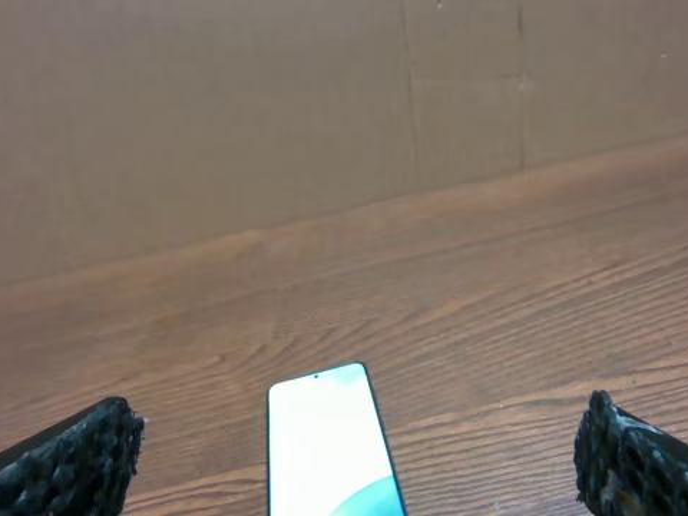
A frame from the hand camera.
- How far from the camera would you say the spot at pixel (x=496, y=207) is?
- 55 centimeters
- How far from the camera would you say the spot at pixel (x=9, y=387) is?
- 42 centimeters
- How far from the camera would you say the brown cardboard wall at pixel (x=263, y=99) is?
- 56 centimeters
